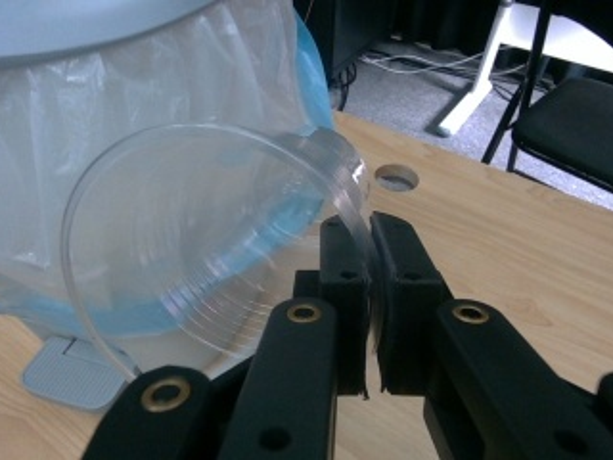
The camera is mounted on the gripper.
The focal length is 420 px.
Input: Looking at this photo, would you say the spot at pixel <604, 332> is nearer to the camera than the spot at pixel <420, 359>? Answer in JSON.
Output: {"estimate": false}
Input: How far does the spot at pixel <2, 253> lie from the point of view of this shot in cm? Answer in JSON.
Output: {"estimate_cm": 15.0}
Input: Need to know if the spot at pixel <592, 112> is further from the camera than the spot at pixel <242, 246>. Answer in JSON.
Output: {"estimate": true}
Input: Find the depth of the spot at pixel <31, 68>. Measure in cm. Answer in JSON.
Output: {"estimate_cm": 12.0}
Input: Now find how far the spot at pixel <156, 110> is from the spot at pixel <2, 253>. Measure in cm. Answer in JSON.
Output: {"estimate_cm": 7.6}
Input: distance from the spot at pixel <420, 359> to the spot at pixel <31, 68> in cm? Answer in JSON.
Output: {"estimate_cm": 12.9}
